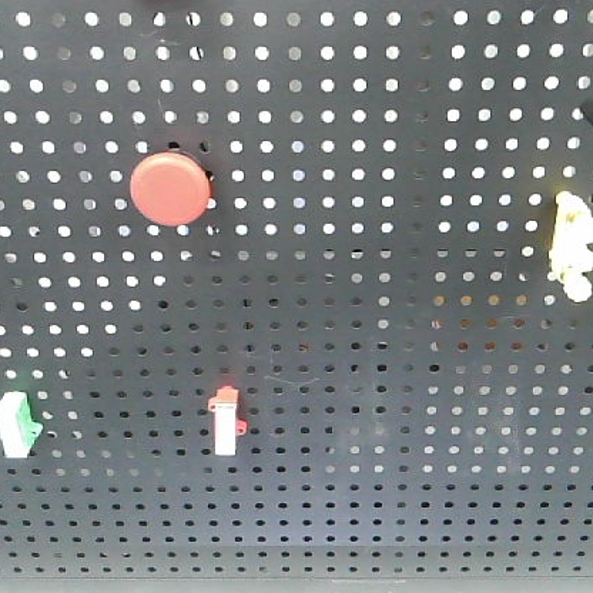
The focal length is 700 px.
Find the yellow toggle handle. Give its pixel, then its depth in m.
(579, 227), 0.344 m
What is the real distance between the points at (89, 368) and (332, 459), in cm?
16.4
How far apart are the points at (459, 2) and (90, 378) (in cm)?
29.9
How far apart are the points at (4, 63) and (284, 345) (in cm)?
21.0
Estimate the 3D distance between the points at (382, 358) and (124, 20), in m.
0.233
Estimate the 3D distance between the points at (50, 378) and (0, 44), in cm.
19.8
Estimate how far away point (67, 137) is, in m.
0.357
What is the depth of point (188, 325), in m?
0.407
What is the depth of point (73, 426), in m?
0.441
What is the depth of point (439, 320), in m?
0.408
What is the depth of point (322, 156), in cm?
36.3
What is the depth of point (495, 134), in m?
0.359
